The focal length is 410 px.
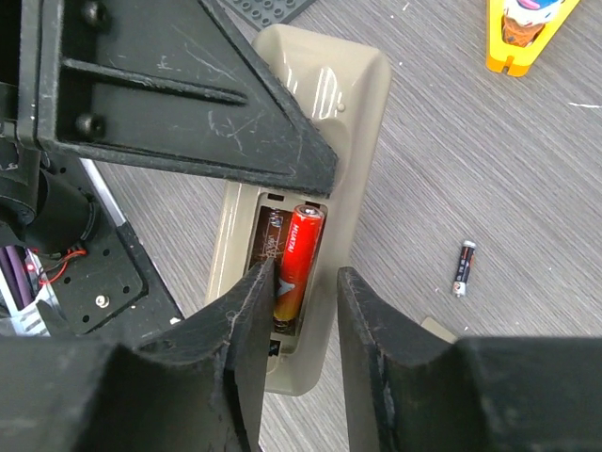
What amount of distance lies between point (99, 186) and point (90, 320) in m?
0.126

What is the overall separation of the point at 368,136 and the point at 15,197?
235mm

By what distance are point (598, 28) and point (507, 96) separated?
10.7 centimetres

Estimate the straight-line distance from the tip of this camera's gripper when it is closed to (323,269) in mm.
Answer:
10

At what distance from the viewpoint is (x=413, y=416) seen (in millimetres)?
52

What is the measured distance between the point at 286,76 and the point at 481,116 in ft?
0.894

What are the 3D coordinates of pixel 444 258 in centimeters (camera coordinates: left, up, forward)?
(-11.2, -2.5, 31.4)

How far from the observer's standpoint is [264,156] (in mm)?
125

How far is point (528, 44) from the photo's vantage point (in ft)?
1.123

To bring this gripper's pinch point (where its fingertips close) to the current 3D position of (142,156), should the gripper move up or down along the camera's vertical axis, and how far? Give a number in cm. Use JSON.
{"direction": "up", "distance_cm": 3.7}

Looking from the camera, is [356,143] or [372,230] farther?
[372,230]

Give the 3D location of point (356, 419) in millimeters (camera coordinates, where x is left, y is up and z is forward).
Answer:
(-12, -42, 87)

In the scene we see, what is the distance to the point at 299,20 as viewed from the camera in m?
0.409

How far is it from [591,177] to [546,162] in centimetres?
3.5

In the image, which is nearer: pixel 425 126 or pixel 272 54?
pixel 272 54

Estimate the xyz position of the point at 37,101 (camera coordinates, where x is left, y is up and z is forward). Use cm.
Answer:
(6.9, 3.3, 10.7)

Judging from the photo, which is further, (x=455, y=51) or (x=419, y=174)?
(x=455, y=51)

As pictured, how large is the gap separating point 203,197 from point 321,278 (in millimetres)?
245

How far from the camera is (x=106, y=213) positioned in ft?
1.212

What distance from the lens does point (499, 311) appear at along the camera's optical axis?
295 millimetres

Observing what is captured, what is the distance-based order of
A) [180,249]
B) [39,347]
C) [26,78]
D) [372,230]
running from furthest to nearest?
[180,249]
[372,230]
[26,78]
[39,347]

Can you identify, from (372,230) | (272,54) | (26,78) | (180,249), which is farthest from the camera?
(180,249)

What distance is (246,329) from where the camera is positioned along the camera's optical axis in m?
0.090

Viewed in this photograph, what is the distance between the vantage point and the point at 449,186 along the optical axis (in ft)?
1.085

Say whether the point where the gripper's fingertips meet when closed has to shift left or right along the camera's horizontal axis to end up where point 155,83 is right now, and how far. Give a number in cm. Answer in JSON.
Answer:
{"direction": "left", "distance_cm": 4.2}

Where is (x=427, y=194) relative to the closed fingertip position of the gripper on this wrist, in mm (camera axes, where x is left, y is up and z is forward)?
(-103, 43, 182)

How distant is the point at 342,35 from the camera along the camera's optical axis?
394 millimetres
